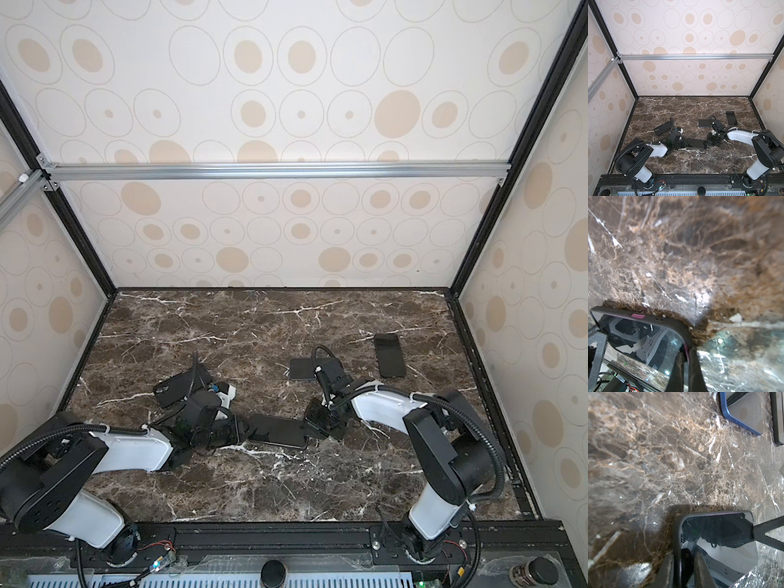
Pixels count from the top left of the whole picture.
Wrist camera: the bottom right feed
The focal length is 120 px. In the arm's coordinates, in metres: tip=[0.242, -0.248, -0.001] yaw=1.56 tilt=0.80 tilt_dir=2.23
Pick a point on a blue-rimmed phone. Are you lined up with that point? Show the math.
Blue-rimmed phone: pixel (741, 410)
Where the gripper would land, going straight down: (682, 562)
Offset right in the picture ~ 0.135 m
Offset up in the picture ~ 0.174 m
Picture right, in the arm's axes = (cos(yaw), sin(yaw)) = (cos(1.56), sin(1.56)) = (0.011, 1.000)
Picture up, in the arm's axes = (-sin(yaw), cos(yaw)) = (-1.000, 0.011)
Move = offset right * picture right + offset up * picture up = 0.135 * (0.011, 1.000) + 0.174 * (-1.000, 0.011) = (-0.173, 0.137) m
Goal = tip + move = (0.242, -0.248) + (-0.173, 0.137) = (0.069, -0.111) m
Length of the move = sqrt((-0.173)**2 + 0.137**2) = 0.221 m
Lined up (within 0.02 m)? 0.221 >= 0.02, so no
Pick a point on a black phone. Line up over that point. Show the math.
Black phone: pixel (778, 414)
Where the gripper would land, going straight down: (682, 562)
Offset right in the picture ~ 0.333 m
Offset up in the picture ~ 0.244 m
Picture right, in the arm's axes = (cos(yaw), sin(yaw)) = (cos(1.56), sin(1.56)) = (0.011, 1.000)
Picture up, in the arm's axes = (-sin(yaw), cos(yaw)) = (-1.000, 0.011)
Move = offset right * picture right + offset up * picture up = 0.333 * (0.011, 1.000) + 0.244 * (-1.000, 0.011) = (-0.240, 0.336) m
Goal = tip + move = (0.242, -0.248) + (-0.240, 0.336) = (0.002, 0.088) m
Length of the move = sqrt((-0.240)**2 + 0.336**2) = 0.413 m
Lined up to begin with (within 0.02 m)? 0.413 >= 0.02, so no
